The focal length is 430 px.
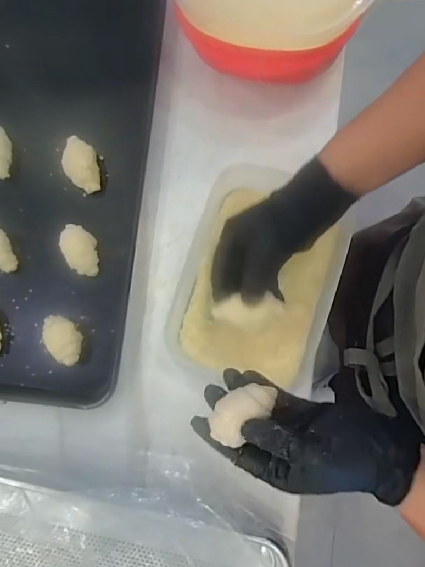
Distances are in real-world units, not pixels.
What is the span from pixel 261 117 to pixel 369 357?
312 millimetres

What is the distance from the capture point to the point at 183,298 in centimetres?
47.6

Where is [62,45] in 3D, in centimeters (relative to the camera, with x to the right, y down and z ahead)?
(-19.3, -30.6, 55.5)

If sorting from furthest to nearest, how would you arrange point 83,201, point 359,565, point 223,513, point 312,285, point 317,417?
1. point 359,565
2. point 83,201
3. point 312,285
4. point 223,513
5. point 317,417

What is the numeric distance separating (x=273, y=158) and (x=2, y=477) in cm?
46.1

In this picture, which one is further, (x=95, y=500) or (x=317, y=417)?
(x=95, y=500)

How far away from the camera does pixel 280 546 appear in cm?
40.8

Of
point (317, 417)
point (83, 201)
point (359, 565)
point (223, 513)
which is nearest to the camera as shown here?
point (317, 417)

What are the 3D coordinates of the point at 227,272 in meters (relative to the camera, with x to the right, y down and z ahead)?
(0.014, -0.011, 0.414)

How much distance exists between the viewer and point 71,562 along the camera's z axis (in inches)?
17.57

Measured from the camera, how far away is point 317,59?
1.460ft

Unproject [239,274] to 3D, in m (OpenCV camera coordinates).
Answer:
(0.026, -0.008, 0.415)

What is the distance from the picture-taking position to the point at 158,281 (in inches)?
20.02

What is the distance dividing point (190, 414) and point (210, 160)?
30.1 cm

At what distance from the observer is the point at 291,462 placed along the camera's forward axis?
321mm

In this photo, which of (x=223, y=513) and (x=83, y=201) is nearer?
(x=223, y=513)

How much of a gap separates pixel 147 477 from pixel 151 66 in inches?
19.00

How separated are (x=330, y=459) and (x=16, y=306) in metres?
0.39

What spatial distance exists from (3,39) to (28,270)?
299 millimetres

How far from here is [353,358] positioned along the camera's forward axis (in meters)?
0.44

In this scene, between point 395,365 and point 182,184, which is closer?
point 395,365

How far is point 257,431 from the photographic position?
0.33 m

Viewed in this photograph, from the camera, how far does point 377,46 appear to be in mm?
1314
